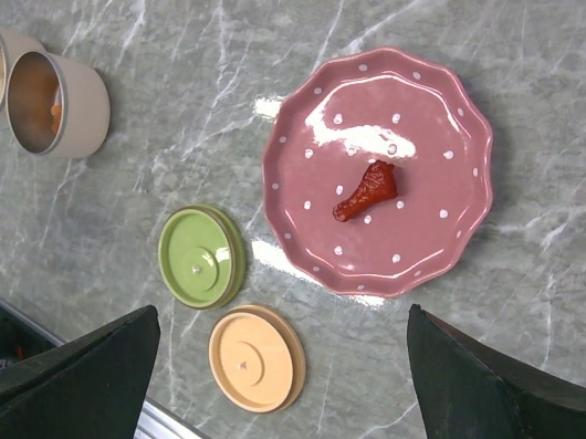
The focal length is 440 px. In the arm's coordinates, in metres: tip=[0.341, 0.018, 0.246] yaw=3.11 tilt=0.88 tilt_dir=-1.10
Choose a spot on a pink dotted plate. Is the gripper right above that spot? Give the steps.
Pink dotted plate: at (389, 105)
Spot straight below the gripper: (436, 255)
Error right in the picture ≈ -0.040 m
Error up in the picture ≈ 0.117 m
Picture right, in the arm's axes = (cos(yaw), sin(yaw)) = (cos(3.11), sin(3.11)) = (-1.000, 0.032)
Picture up, in the arm's axes = (-sin(yaw), cos(yaw)) = (-0.032, -1.000)
Move = error right × picture right + error up × picture up = -0.040 × (-1.000, 0.032) + 0.117 × (-0.032, -1.000) = (0.036, -0.118) m
Goal = tip + move = (0.341, 0.018) + (0.036, -0.118) = (0.377, -0.100) m
Length of the move = √(0.036² + (-0.118)²) = 0.123 m
Lined up (within 0.02 m)? 0.123 ≥ 0.02, so no
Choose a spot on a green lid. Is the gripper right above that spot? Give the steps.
Green lid: at (202, 253)
Spot straight below the gripper: (436, 255)
Error right in the picture ≈ -0.239 m
Error up in the picture ≈ -0.012 m
Picture right, in the arm's axes = (cos(yaw), sin(yaw)) = (cos(3.11), sin(3.11)) = (-1.000, 0.032)
Picture up, in the arm's axes = (-sin(yaw), cos(yaw)) = (-0.032, -1.000)
Move = error right × picture right + error up × picture up = -0.239 × (-1.000, 0.032) + (-0.012) × (-0.032, -1.000) = (0.239, 0.004) m
Goal = tip + move = (0.341, 0.018) + (0.239, 0.004) = (0.580, 0.022) m
Length of the move = √(0.239² + 0.004²) = 0.239 m
Lined up (within 0.02 m)? 0.239 ≥ 0.02, so no
